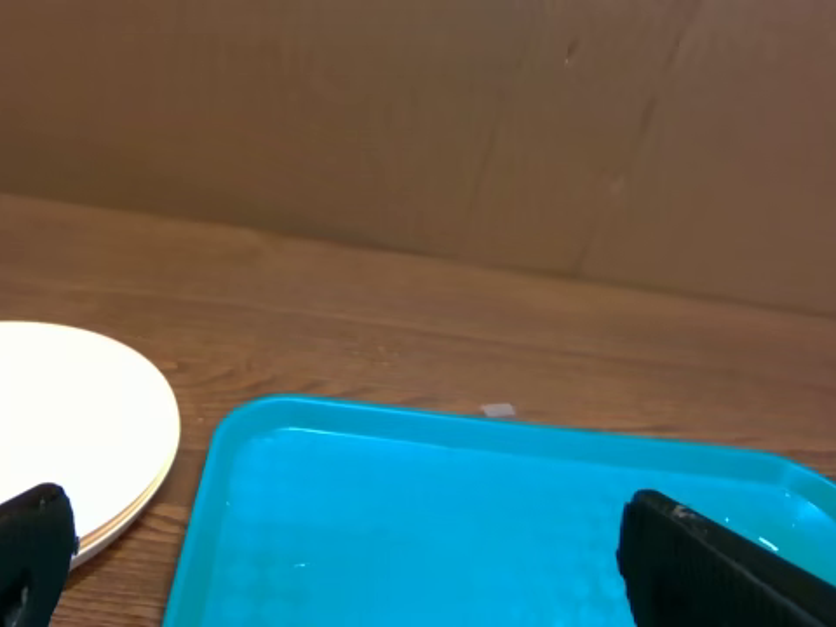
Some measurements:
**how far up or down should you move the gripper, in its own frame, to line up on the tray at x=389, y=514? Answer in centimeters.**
16 down

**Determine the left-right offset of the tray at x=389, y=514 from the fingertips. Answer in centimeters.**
2 to the right

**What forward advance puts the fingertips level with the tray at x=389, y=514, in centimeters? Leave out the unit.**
16

